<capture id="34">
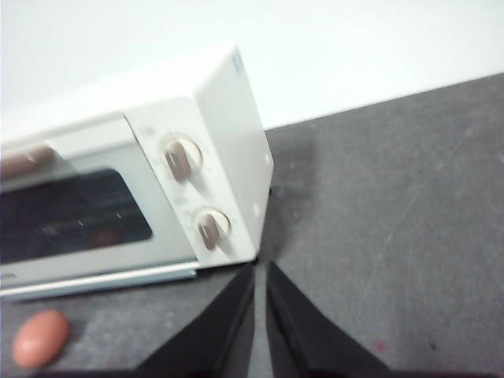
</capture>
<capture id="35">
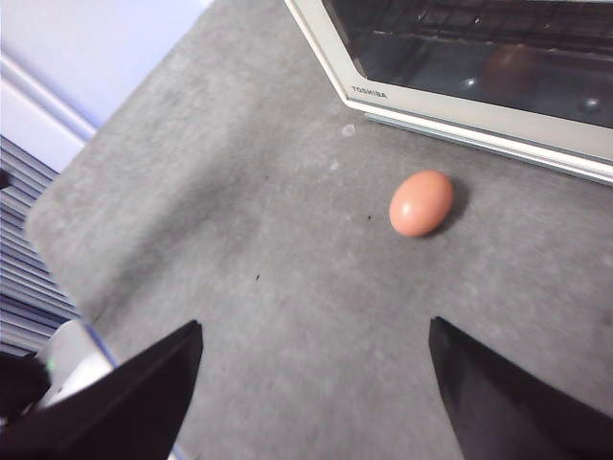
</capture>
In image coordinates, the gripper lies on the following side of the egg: left.
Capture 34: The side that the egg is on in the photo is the left.
